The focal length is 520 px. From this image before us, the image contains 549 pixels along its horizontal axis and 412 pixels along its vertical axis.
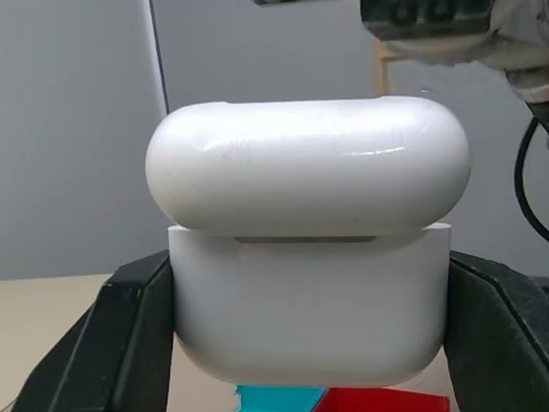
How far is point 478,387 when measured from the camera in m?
0.079

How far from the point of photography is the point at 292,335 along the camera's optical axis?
9.0 cm

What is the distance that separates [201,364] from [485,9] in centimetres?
12.6

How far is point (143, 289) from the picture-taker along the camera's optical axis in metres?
0.080

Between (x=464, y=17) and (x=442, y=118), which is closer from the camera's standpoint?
(x=442, y=118)

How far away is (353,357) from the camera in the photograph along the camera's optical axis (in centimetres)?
8.9

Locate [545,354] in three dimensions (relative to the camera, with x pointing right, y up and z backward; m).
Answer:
(0.034, -0.019, -0.064)

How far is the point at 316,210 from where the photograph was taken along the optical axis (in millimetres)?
79

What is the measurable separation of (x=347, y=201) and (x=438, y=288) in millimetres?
26

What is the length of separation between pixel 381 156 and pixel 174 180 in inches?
1.21

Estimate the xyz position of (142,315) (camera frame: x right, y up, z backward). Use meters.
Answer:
(-0.020, -0.016, -0.075)

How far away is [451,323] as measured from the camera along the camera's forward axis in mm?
92

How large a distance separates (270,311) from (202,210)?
0.023 meters

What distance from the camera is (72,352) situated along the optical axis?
2.54 inches

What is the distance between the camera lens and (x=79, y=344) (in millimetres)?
66

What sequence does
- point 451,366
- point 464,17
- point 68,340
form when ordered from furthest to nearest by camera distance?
point 464,17, point 451,366, point 68,340

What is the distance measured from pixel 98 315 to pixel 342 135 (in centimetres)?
4.4

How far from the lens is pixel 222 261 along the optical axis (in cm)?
9.0

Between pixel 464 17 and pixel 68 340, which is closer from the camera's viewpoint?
pixel 68 340

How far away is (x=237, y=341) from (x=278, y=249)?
0.018m

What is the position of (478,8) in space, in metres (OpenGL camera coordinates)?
(0.057, 0.056, -0.151)

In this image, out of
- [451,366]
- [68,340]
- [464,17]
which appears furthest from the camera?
[464,17]

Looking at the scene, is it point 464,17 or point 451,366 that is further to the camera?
point 464,17
